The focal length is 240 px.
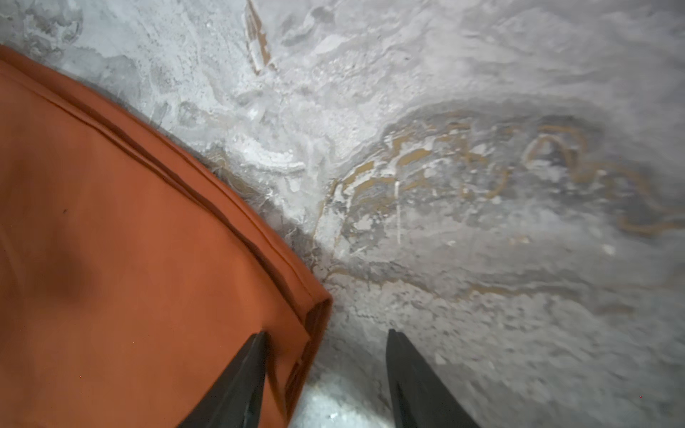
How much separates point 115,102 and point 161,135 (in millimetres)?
67

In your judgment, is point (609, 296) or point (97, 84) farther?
point (97, 84)

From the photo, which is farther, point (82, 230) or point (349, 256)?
point (82, 230)

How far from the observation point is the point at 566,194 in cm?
9.0

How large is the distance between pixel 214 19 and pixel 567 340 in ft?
0.779

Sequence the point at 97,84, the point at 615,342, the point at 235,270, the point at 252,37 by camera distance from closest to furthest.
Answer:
the point at 615,342, the point at 235,270, the point at 252,37, the point at 97,84

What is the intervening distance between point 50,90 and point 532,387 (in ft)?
1.058

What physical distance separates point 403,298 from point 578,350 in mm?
60

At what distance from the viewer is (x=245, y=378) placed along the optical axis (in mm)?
72

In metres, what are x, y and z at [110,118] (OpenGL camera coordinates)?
(-0.146, 0.057, -0.157)

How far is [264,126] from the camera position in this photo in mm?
135

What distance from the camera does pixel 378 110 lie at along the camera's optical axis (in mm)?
116

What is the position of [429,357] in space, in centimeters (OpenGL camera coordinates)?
(4.0, -5.5, -9.8)

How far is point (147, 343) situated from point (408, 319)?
0.450 ft

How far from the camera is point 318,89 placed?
5.01 inches

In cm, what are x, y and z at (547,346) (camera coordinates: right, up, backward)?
(7.8, -4.5, -8.6)

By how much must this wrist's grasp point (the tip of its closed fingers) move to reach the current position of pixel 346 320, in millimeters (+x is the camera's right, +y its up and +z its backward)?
(6, 4, -14)

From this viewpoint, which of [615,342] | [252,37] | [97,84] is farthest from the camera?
[97,84]

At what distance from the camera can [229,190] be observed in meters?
0.129

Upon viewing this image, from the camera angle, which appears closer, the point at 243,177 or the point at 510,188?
the point at 510,188

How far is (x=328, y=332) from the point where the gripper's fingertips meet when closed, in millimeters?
17

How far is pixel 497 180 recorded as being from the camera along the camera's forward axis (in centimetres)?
9.7

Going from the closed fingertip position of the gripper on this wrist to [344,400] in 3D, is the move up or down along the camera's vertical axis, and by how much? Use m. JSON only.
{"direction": "down", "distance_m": 0.027}

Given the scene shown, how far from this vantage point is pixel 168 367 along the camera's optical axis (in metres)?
0.125

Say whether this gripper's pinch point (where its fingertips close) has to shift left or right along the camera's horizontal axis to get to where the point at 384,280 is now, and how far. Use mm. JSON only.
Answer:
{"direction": "right", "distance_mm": 23}

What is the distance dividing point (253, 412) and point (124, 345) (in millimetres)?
117

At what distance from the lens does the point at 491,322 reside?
0.092 metres
